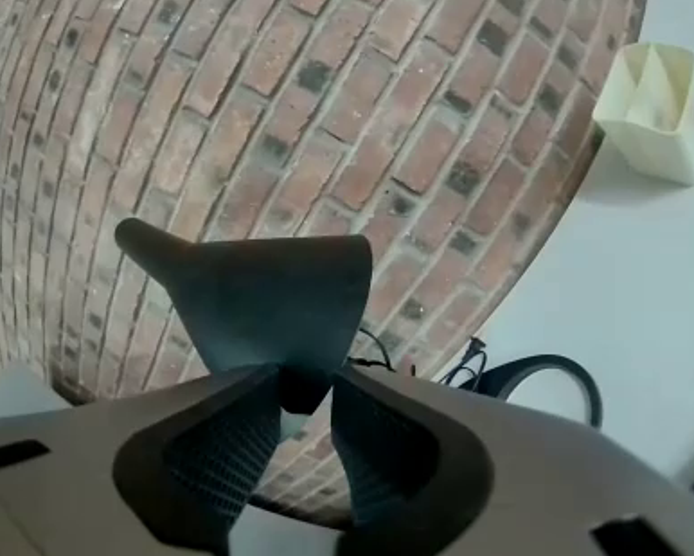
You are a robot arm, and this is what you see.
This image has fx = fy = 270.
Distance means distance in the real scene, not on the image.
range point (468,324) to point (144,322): 53.8 centimeters
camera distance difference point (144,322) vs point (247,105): 12.4 centimeters
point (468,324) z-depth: 42.3 centimeters
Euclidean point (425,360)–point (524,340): 17.8 centimeters
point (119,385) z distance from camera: 47.2 centimeters
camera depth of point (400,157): 32.0 centimeters
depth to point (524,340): 44.1 centimeters
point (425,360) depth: 44.6 centimeters
